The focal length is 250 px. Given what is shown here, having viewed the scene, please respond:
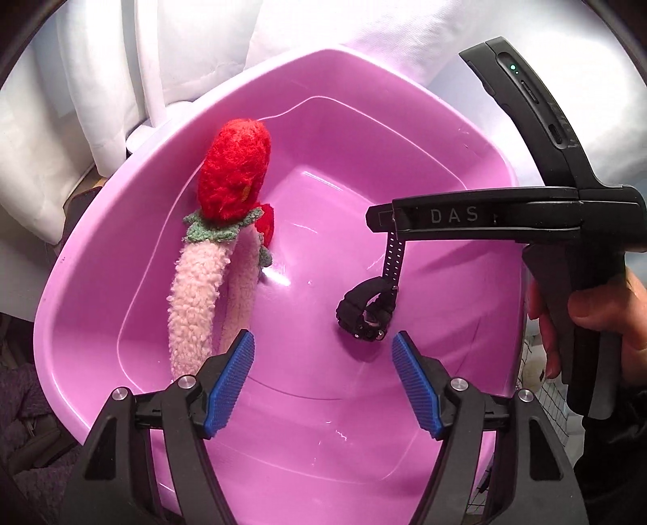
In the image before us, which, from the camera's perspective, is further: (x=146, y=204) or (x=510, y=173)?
(x=510, y=173)

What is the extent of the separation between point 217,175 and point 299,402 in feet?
0.765

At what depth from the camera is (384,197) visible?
33.1 centimetres

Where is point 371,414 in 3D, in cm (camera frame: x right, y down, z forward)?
(4.6, 14.3, 21.5)

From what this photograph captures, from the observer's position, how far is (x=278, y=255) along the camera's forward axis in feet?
0.940

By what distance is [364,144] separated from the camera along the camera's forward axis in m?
0.274

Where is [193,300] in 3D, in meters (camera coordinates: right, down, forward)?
(-0.069, 0.016, 0.119)

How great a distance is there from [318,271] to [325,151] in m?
0.158

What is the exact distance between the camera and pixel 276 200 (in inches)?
12.05

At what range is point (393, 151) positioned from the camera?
26.7cm

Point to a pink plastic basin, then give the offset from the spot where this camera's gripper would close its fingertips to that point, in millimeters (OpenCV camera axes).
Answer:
(364, 84), offset (43, -232, 77)

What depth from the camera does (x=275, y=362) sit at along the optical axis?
25.0 cm

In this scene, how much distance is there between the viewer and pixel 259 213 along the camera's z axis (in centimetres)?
15.0

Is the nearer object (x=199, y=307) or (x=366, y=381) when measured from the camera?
(x=199, y=307)

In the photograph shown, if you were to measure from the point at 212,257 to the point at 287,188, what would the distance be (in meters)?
0.212

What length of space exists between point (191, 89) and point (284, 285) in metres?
0.359

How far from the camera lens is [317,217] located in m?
0.316

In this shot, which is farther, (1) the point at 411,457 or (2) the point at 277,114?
(2) the point at 277,114
